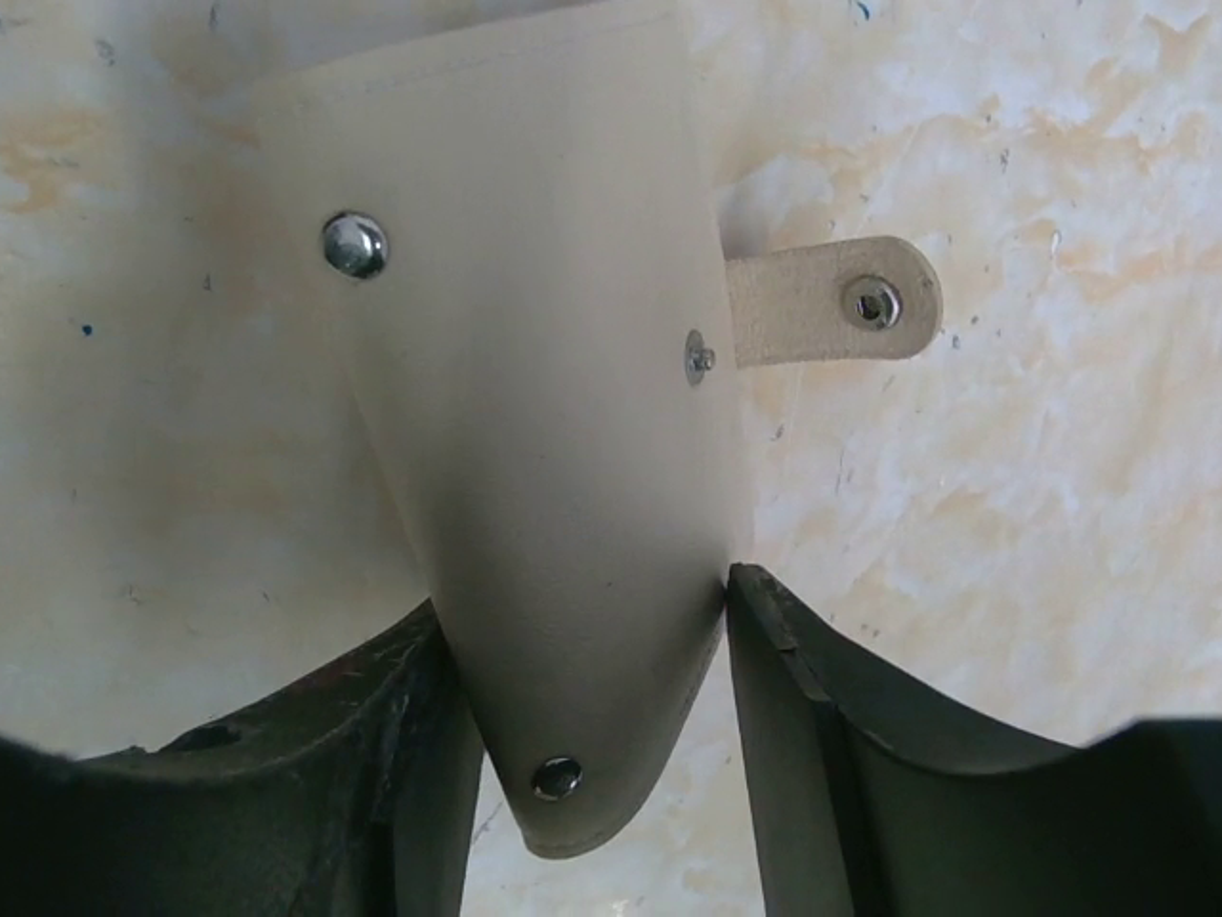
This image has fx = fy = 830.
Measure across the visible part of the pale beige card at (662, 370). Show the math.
Real span: about 8.0 cm
Edge pixels: (386, 485), (928, 261)
Apparent span = sqrt((928 - 386)^2 + (485 - 261)^2) = 586 px
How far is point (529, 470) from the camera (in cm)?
10.2
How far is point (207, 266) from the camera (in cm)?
11.8
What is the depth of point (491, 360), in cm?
9.5
